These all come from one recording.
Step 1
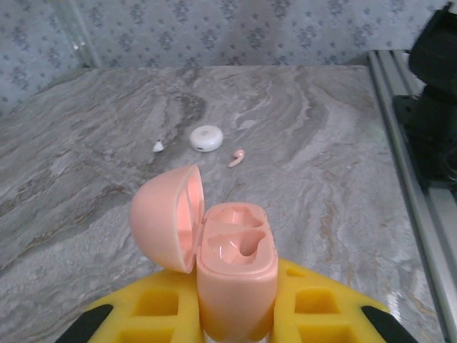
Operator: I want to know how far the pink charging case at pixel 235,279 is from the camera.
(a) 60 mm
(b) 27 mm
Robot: a
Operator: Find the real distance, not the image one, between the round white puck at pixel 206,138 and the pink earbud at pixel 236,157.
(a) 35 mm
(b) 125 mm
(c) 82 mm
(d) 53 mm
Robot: d
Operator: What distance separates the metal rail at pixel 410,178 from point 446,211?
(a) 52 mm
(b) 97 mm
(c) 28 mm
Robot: a
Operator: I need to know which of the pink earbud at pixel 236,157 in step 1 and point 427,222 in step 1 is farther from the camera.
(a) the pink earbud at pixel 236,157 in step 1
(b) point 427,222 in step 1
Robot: a
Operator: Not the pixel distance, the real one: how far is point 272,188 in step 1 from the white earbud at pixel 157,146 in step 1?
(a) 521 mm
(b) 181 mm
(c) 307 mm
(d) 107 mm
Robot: b
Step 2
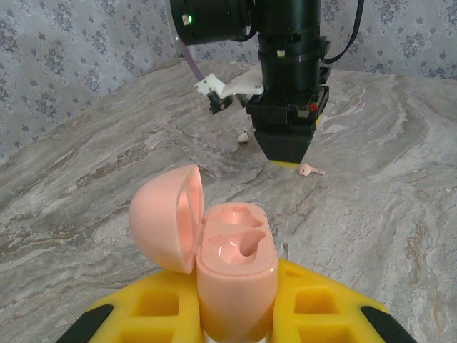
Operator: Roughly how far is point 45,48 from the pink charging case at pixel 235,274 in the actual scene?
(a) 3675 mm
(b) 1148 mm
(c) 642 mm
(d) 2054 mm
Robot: c
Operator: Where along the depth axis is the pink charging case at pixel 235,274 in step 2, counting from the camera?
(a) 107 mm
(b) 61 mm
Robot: b
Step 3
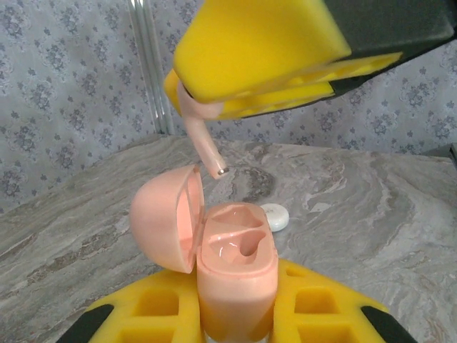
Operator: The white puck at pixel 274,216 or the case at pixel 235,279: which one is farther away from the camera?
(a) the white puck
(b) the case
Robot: a
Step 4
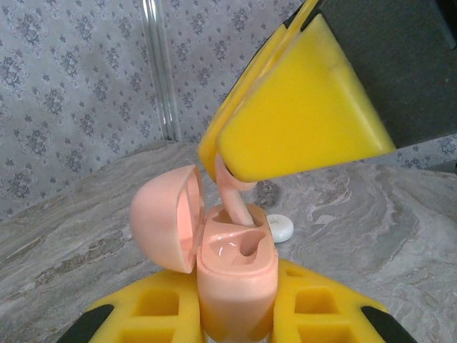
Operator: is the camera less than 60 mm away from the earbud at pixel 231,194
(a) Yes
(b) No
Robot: b
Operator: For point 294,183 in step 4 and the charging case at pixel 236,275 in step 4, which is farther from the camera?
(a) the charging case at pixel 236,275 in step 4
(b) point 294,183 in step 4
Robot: b
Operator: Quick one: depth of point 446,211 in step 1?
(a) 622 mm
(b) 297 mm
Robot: b
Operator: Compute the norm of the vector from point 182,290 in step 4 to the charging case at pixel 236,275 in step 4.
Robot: 17 mm
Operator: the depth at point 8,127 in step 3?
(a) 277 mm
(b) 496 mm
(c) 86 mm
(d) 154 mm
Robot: b
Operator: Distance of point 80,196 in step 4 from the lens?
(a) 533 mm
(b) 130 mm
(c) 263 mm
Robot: a
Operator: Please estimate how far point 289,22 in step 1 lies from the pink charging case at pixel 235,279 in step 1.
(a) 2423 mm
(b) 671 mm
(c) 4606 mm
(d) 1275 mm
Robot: b
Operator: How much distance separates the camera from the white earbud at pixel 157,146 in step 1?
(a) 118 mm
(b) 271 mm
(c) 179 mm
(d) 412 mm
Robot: d
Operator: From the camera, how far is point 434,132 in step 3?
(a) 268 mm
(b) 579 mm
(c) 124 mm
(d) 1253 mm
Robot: b
